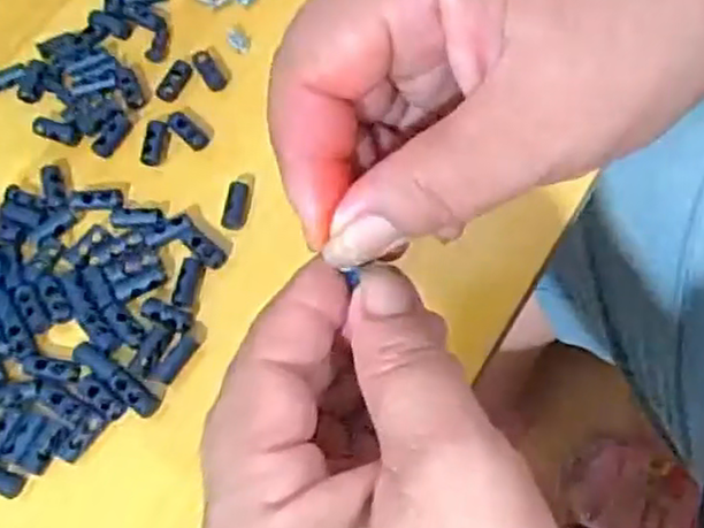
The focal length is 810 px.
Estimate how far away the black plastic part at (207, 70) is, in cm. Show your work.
Endpoints: (197, 51), (222, 90)
Real size ≈ 1.9 cm
Size in the image = √((222 - 197)² + (90 - 51)²) = 46 px
Depth = focal length · real size / size in the image = 810 · 1.9 / 46 = 33.5 cm
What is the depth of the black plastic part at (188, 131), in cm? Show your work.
Endpoints: (169, 114), (207, 145)
Real size ≈ 1.9 cm
Size in the image = √((207 - 169)² + (145 - 114)²) = 49 px
Depth = focal length · real size / size in the image = 810 · 1.9 / 49 = 31.4 cm
